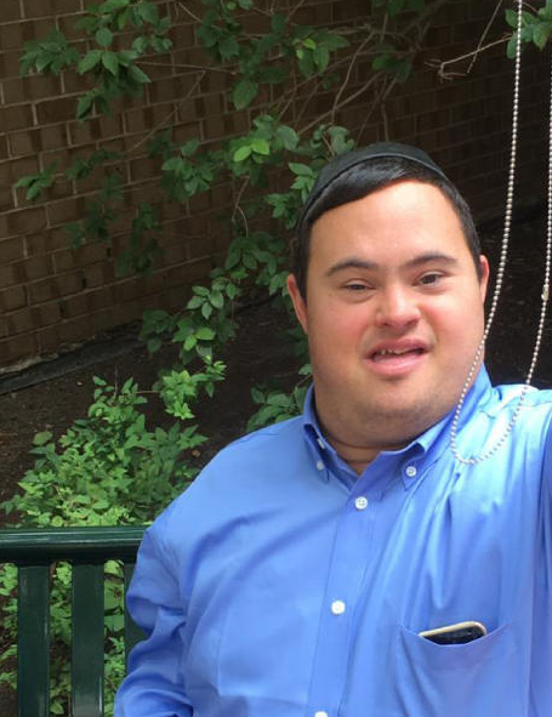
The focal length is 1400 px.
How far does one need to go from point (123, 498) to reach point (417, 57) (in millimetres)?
3772

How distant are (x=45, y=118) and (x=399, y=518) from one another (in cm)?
438

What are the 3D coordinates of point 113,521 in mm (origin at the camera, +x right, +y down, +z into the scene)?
(-437, 440, 3809)

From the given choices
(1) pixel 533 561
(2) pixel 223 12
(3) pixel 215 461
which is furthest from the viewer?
(2) pixel 223 12

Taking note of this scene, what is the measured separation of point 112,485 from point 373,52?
2202 millimetres

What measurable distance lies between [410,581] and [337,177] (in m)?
0.58

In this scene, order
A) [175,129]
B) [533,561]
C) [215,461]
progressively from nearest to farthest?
[533,561]
[215,461]
[175,129]

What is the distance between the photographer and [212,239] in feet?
21.7

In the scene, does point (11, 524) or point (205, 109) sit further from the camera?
point (205, 109)

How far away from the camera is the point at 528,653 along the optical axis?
5.81 feet

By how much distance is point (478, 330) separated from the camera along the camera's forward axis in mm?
1950

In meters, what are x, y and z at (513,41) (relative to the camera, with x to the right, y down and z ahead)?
(0.55, -0.73, 3.26)

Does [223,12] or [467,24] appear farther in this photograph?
[467,24]

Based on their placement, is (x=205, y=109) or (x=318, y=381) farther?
(x=205, y=109)

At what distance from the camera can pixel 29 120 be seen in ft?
19.4

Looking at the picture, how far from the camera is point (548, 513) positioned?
179cm

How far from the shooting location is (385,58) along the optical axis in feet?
15.2

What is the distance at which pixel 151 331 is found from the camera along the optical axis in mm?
4754

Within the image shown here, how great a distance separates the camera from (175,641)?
216 cm

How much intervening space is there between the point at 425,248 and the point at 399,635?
52 centimetres

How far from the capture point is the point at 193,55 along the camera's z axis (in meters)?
6.28

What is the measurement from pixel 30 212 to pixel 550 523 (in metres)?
4.51

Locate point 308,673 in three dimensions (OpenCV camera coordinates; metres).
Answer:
(0.04, 0.43, 1.87)
